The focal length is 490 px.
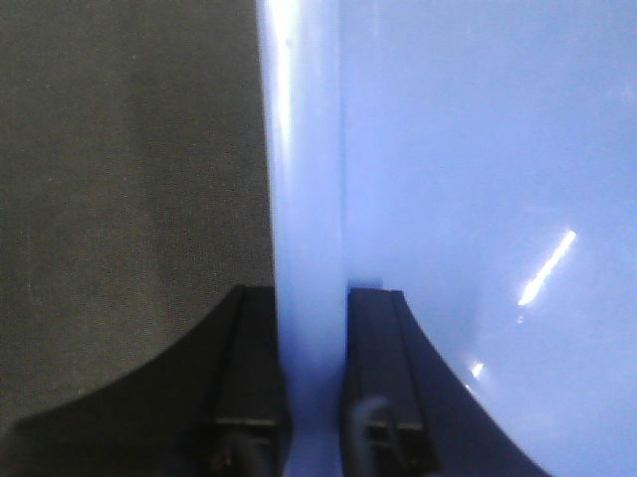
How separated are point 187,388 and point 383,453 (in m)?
0.03

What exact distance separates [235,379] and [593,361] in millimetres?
138

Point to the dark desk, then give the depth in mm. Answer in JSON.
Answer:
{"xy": [119, 149], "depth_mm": 363}

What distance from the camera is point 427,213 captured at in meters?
0.15

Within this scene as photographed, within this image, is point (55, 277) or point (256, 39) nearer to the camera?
point (55, 277)

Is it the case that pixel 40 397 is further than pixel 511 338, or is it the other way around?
pixel 40 397

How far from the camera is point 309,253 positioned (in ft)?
0.29

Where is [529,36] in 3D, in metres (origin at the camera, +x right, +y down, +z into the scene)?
(0.066, -0.055, 0.148)

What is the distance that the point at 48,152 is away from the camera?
1.141 feet

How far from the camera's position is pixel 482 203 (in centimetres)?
15.4

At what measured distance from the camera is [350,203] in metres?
0.15

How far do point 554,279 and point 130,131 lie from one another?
0.31 m

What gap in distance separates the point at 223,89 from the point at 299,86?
13.16 inches

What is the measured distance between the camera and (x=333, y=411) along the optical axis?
8.8 cm

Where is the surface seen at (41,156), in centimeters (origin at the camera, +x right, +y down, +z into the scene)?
(-18.5, -4.3, 34.5)

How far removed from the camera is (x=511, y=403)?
0.548 feet

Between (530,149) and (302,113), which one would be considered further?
(530,149)

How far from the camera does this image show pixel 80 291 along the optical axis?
13.20 inches
